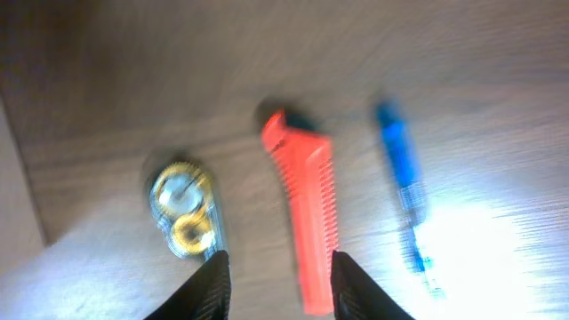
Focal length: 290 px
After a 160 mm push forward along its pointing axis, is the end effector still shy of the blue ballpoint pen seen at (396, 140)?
no

